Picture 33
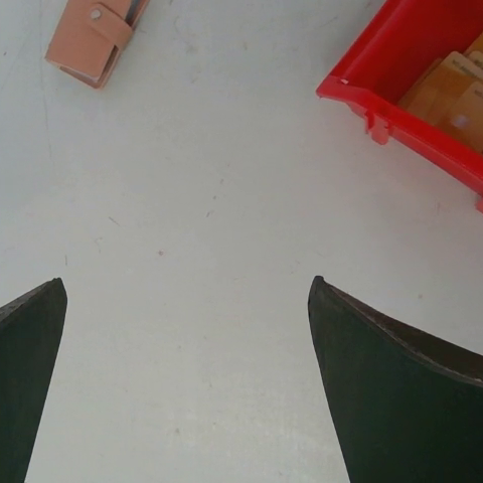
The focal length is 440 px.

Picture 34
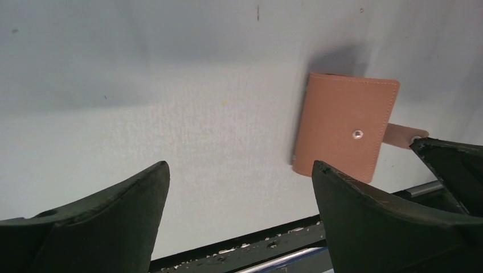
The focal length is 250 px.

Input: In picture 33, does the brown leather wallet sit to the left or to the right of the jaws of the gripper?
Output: left
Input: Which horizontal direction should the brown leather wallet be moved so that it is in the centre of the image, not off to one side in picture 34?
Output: left
